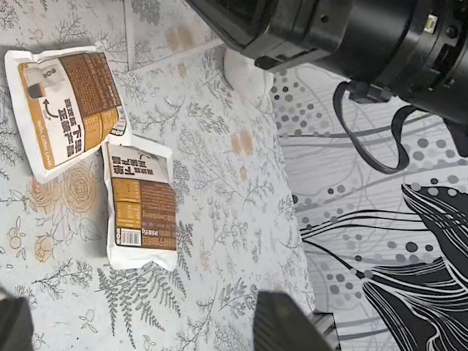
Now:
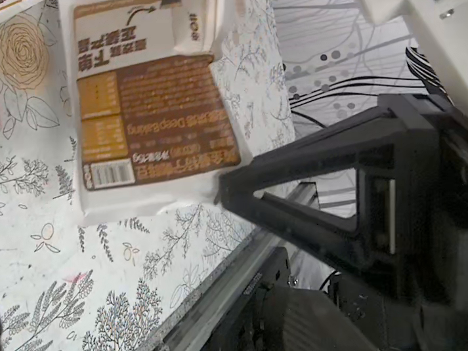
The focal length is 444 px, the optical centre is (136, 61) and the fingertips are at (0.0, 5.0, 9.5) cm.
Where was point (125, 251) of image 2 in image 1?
[144, 342]
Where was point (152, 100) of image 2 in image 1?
[155, 201]
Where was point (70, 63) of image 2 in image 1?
[109, 185]
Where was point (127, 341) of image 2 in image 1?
out of view
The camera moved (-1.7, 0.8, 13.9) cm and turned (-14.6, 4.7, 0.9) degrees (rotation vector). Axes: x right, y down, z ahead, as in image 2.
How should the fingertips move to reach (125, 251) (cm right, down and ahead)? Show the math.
Match in image 1: (144, 342)
Lens distortion: small, but non-square pixels can throw off triangulation
Estimated depth: about 28.8 cm
Right of the camera: about -0.8 cm
Down from the camera: about 11.5 cm
Offset = (right, down, depth) - fingertips = (-0.8, 11.5, 28.8) - (0.0, 5.0, 9.5) = (-0.8, 6.5, 19.3) cm
Is that point where the fingertips would close? no
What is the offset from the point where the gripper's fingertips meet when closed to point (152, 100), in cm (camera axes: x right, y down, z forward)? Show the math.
Match in image 1: (155, 201)
Lens distortion: small, but non-square pixels can throw off triangulation
Estimated depth: about 21.4 cm
Right of the camera = (x - centre x) * depth / focal length = (152 - 136) * 21.4 / 444 = 0.8 cm
Down from the camera = (y - centre y) * depth / focal length = (100 - 61) * 21.4 / 444 = 1.9 cm
Offset = (right, down, depth) - fingertips = (0.8, 1.9, 21.4) - (0.0, 5.0, 9.5) = (0.8, -3.1, 11.9) cm
Is that point where the fingertips would close? no
